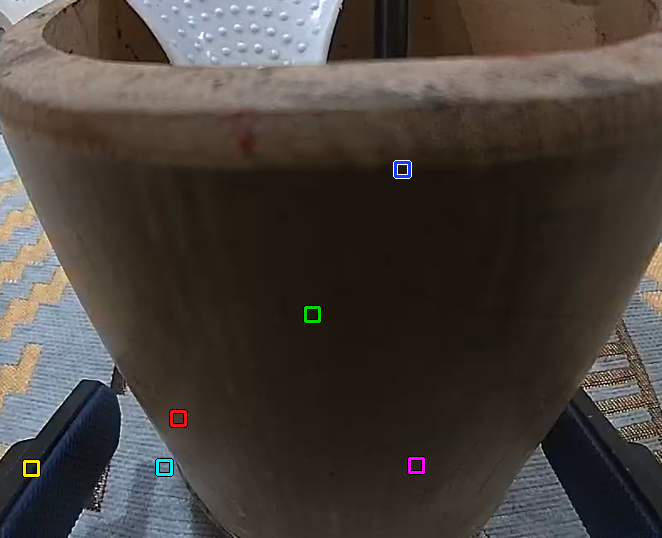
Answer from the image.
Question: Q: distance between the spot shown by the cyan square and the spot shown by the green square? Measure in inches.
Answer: 4.7 inches

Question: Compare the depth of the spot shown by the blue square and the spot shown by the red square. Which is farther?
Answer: The spot shown by the red square

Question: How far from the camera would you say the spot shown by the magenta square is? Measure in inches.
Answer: 2.4 inches

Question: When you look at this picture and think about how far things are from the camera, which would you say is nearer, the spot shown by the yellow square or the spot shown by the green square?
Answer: The spot shown by the green square

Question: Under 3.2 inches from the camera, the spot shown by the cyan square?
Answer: No

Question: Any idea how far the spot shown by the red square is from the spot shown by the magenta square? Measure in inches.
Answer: 1.2 inches

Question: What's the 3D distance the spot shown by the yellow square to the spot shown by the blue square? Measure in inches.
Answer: 3.3 inches

